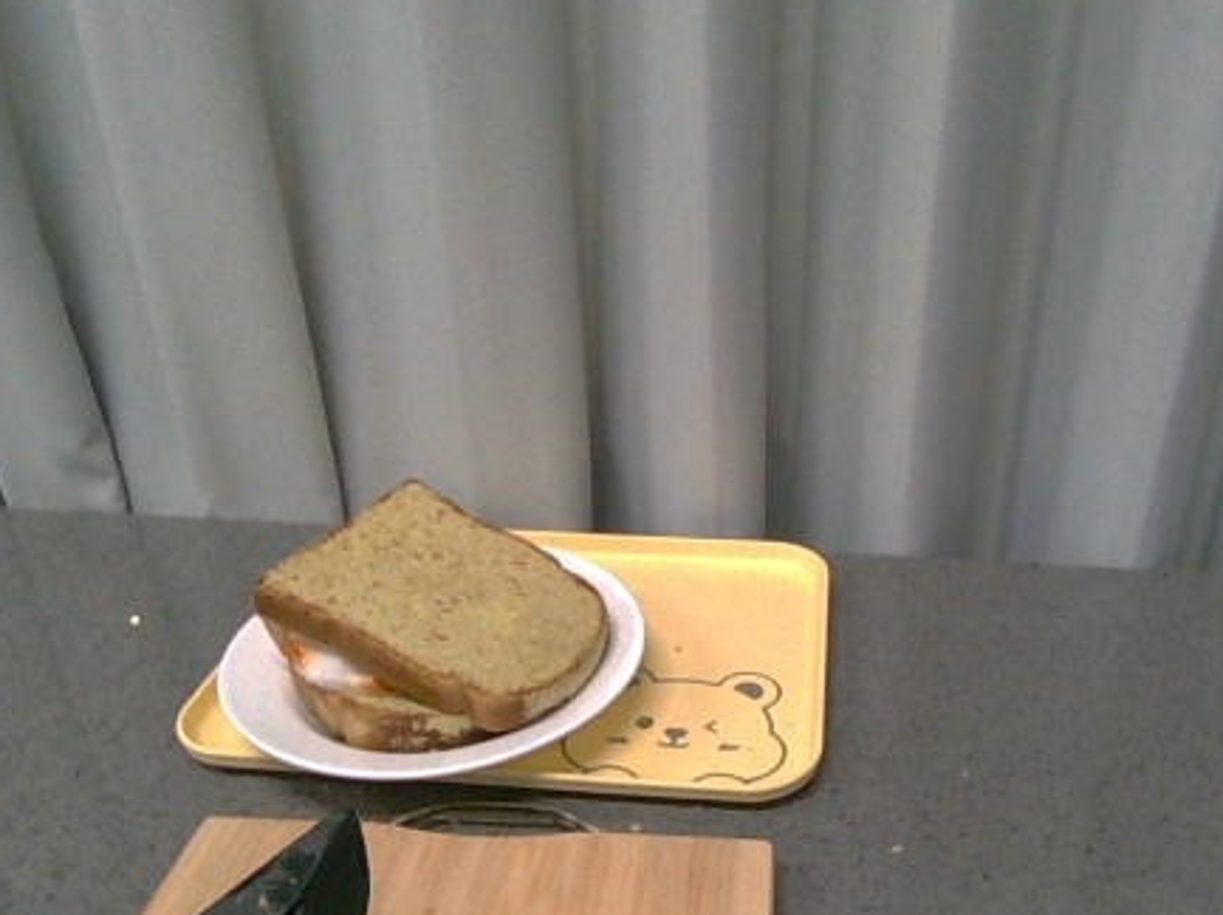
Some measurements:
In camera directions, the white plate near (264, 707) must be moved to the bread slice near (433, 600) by 8cm to the right, 5cm up and 1cm back.
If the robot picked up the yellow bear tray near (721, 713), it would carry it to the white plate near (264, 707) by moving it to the left in the frame.
